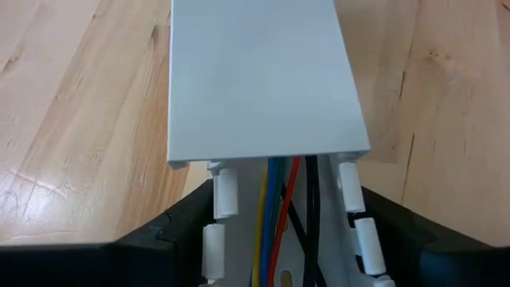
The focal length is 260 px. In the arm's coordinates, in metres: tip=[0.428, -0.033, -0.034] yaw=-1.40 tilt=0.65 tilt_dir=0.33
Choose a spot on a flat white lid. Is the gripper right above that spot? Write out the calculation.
Flat white lid: pixel (255, 80)
Going straight down, the gripper lands at: (281, 191)
Gap right in the image ≈ -0.005 m
Gap up in the image ≈ 0.030 m
Image right, in the arm's axes = (cos(yaw), sin(yaw)) = (cos(-1.40), sin(-1.40)) = (0.170, -0.985)
Image up, in the arm's axes = (-sin(yaw), cos(yaw)) = (0.985, 0.170)
Move = gap right · image right + gap up · image up = -0.005 · (0.170, -0.985) + 0.030 · (0.985, 0.170) = (0.029, 0.010) m
Target = tip + move = (0.428, -0.033) + (0.029, 0.010) = (0.457, -0.023) m
Distance to move = √(0.029² + 0.010²) = 0.031 m
Lined up (within 0.02 m)? 0.031 ≥ 0.02, so no
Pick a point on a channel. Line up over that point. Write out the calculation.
Channel: pixel (225, 195)
Going straight down, the gripper lands at: (281, 191)
Gap right in the image ≈ -0.015 m
Gap up in the image ≈ -0.006 m
Image right, in the arm's axes = (cos(yaw), sin(yaw)) = (cos(-1.40), sin(-1.40)) = (0.170, -0.985)
Image up, in the arm's axes = (-sin(yaw), cos(yaw)) = (0.985, 0.170)
Move = gap right · image right + gap up · image up = -0.015 · (0.170, -0.985) + (-0.006) · (0.985, 0.170) = (-0.008, 0.014) m
Target = tip + move = (0.428, -0.033) + (-0.008, 0.014) = (0.420, -0.019) m
Distance to move = √((-0.008)² + 0.014²) = 0.016 m
Lined up before the move (within 0.02 m)? 0.016 < 0.02, so yes
